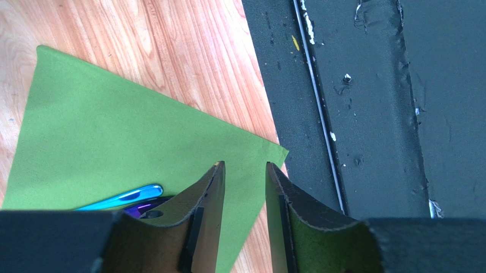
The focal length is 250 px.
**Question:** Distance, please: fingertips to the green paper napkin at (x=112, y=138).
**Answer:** about 11.5 cm

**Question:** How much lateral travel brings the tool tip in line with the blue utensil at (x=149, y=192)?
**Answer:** left 7.8 cm

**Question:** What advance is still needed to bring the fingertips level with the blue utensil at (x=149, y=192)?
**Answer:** about 1.2 cm

